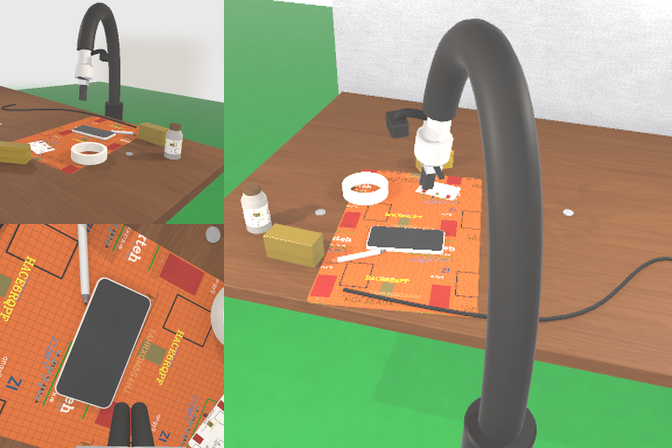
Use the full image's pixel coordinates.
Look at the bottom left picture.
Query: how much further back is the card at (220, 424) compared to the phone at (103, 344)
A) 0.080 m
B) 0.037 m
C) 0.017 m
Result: B)
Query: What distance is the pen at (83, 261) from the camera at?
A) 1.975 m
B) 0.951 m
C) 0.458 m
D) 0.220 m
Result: D)
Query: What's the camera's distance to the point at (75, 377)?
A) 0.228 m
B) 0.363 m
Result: A)
